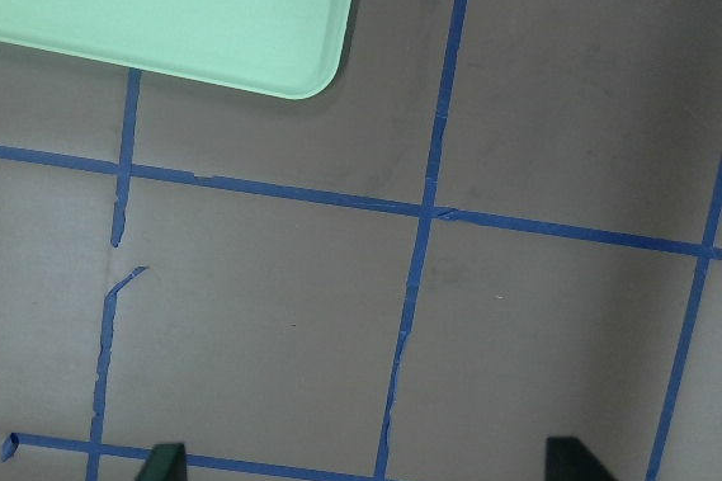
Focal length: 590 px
Getting the TCP in line with the tray at pixel (244,12) takes 7.1 cm to the left and 20.2 cm up.
To be level with the tray at pixel (244,12), the gripper must still advance 31.0 cm.
